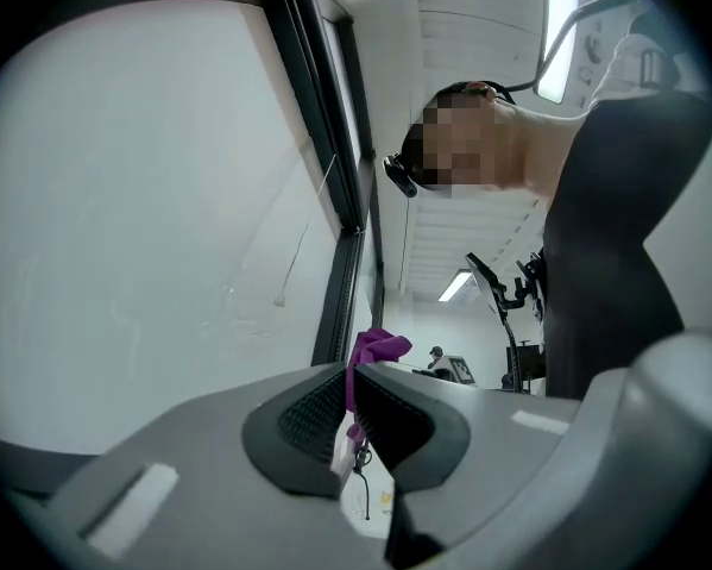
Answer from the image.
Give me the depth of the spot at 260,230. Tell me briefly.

It's 32.1 cm away.

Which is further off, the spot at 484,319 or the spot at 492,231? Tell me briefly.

The spot at 484,319 lies farther out.

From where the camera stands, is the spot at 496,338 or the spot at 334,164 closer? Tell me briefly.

It's the spot at 334,164.

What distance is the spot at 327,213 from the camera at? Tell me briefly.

It's roughly 64.0 cm from the lens.

